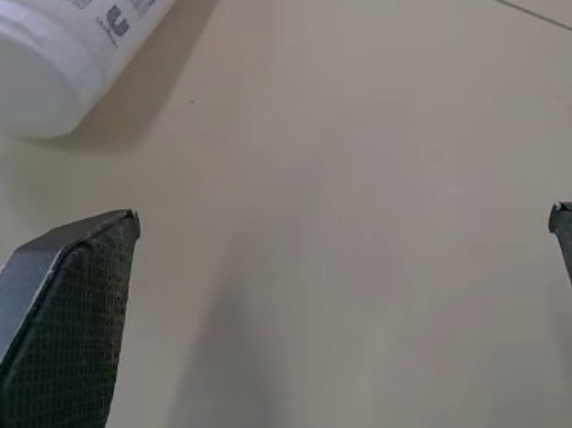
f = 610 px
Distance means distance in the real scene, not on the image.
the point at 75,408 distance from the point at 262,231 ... 9 cm
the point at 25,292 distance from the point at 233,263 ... 8 cm
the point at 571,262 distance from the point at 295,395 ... 6 cm
